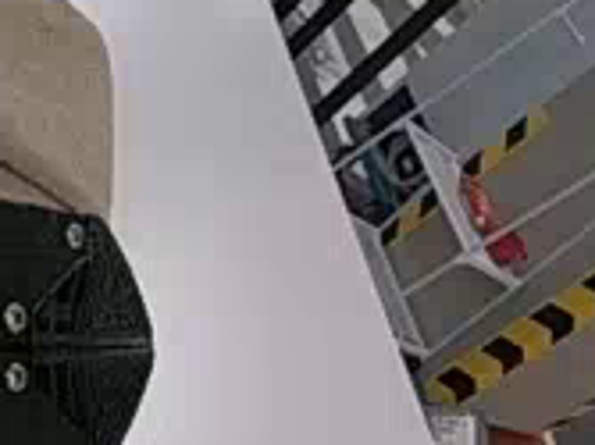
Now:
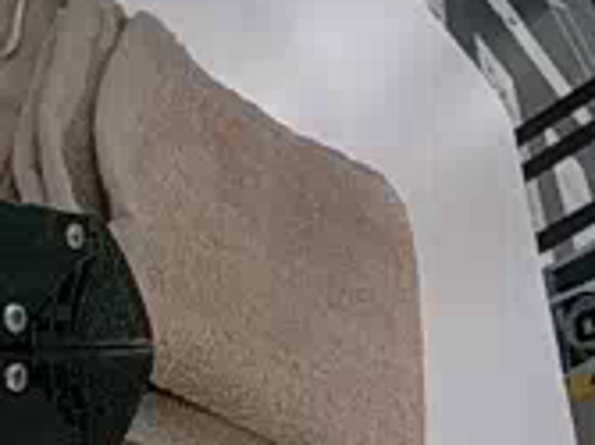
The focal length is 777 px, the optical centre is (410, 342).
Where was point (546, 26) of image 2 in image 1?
out of view
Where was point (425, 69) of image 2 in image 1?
out of view
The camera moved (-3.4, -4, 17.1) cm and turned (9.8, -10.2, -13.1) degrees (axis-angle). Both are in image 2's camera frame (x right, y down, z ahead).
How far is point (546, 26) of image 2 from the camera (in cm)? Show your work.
Match in image 1: out of view, so can't triangulate
Depth: about 643.6 cm
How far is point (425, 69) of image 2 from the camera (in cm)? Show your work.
Match in image 1: out of view, so can't triangulate
Depth: about 66.7 cm
